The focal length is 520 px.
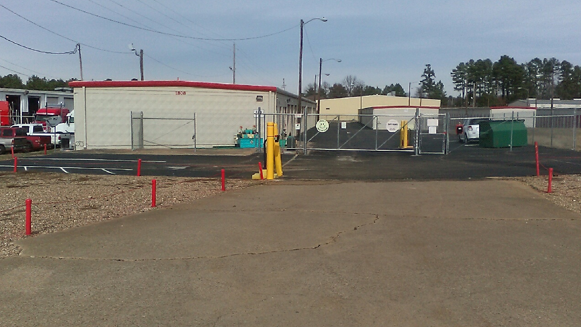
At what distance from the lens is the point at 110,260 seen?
291 inches

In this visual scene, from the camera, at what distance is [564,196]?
1288 cm

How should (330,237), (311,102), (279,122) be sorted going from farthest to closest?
(311,102) → (279,122) → (330,237)

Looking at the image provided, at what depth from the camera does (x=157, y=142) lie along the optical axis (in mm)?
32369

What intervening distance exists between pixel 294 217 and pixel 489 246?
3.76m

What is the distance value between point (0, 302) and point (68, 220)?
4.66 metres

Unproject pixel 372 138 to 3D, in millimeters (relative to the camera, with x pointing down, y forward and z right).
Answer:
(-2160, 44967, 7014)

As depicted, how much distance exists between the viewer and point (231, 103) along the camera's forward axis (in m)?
32.9

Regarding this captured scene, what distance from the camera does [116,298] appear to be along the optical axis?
5.77m

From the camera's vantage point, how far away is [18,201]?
12222mm

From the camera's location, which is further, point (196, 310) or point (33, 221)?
point (33, 221)

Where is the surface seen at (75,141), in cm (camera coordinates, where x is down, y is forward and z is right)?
(-137, 3209, -1328)

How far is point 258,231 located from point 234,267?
2.14 meters

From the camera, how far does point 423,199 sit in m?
12.5

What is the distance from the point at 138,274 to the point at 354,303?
2.87 m

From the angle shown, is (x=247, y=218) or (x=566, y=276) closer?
(x=566, y=276)

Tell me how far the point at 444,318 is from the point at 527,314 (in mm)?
872

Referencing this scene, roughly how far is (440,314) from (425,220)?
4.88 metres

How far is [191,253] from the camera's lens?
7.71m

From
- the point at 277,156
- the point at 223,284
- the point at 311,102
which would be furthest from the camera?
the point at 311,102

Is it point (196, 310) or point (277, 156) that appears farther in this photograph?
point (277, 156)

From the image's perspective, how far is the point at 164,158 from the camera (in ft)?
84.4

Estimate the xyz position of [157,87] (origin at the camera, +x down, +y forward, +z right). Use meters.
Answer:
(-4.70, 32.28, -8.26)
